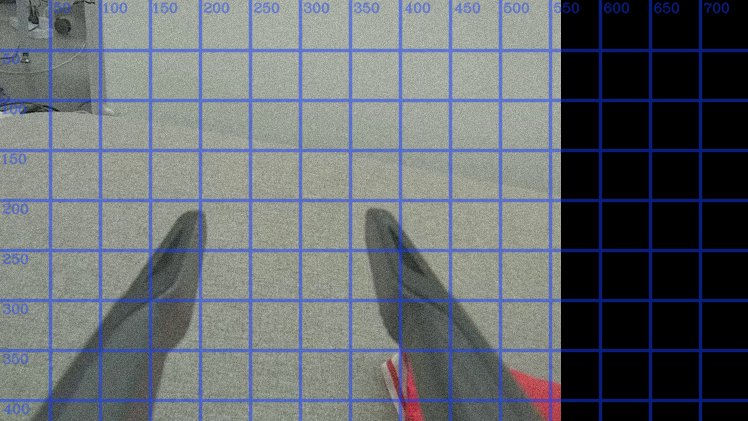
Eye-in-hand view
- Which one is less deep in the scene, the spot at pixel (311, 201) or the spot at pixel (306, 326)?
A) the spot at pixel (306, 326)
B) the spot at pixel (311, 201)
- A
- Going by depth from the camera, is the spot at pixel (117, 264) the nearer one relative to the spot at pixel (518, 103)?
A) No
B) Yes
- B
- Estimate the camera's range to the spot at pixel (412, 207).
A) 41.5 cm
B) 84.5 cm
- A
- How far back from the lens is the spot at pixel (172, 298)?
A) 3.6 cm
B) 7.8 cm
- B
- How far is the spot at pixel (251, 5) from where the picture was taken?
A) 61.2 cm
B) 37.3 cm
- A
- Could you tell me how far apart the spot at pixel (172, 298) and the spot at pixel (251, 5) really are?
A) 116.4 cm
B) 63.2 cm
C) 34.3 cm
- B
